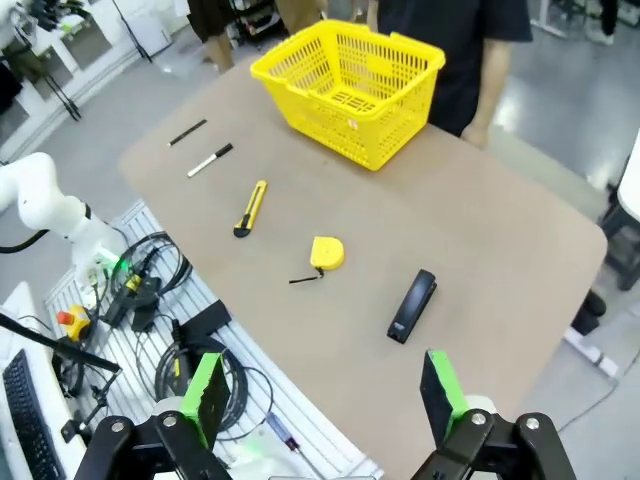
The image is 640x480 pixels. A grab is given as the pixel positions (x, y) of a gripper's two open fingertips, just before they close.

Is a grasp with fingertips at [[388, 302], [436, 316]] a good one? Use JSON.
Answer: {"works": true}

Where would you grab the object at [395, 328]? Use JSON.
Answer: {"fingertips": [[397, 302], [426, 317]]}

